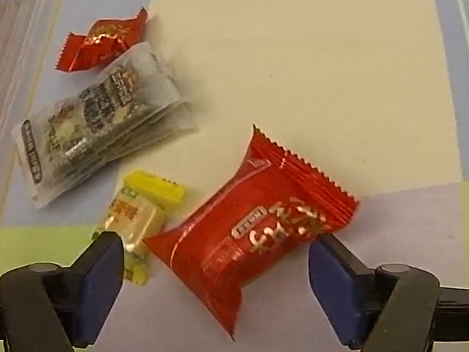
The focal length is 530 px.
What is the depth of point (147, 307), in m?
0.20
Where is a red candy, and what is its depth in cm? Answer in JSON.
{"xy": [277, 204], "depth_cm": 17.6}
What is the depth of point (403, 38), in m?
0.22
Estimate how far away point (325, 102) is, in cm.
21.8
